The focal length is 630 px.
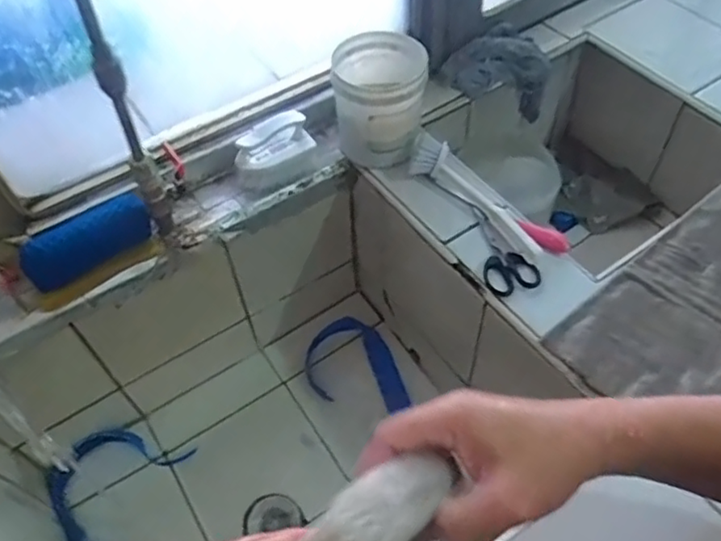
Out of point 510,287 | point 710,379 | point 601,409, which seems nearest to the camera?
point 601,409

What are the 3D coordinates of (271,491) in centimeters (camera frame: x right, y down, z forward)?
(-12.4, 30.9, 87.6)

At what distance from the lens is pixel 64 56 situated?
62.6 centimetres

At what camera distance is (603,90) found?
0.93 m

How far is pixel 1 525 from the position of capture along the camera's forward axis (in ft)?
2.20

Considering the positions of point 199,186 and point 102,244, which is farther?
point 199,186

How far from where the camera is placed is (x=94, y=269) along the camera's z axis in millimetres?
708

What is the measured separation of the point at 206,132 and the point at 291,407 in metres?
0.42

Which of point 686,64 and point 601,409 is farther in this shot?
point 686,64

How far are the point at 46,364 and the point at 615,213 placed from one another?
2.834ft

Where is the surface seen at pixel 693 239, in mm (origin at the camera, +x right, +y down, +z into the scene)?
(378, -35, 709)

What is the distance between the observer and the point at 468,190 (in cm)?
74.6

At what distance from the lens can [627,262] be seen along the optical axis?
690 mm

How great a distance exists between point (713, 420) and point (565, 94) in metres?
0.71

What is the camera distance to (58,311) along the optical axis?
2.298 feet

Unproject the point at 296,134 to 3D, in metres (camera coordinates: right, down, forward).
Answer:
(-0.079, -0.169, 0.777)

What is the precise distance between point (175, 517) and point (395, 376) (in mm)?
367

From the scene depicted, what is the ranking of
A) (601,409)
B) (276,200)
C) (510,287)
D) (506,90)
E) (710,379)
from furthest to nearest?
(506,90), (276,200), (510,287), (710,379), (601,409)

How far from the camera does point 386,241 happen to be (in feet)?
2.75

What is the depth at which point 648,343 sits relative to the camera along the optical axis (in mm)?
629

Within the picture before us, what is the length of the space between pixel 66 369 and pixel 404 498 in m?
0.69

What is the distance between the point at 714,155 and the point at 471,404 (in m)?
0.68

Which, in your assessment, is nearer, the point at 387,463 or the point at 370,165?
the point at 387,463
